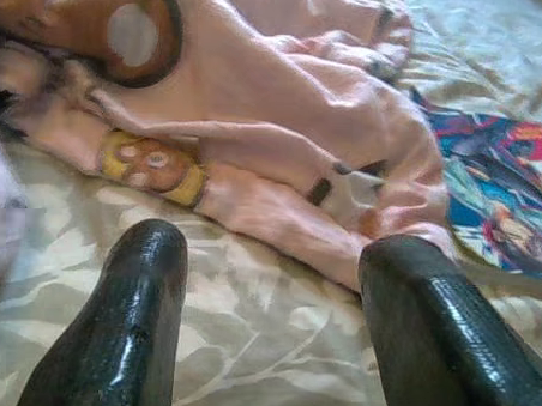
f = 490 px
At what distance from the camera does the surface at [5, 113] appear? Around 11.5 in.
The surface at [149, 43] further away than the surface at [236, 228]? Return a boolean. true
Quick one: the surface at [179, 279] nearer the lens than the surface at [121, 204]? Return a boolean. true
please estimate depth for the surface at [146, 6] Maybe 13.2 in.
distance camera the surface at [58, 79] I'd say 12.3 in.
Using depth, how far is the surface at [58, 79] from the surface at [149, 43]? Just about 2.6 in.
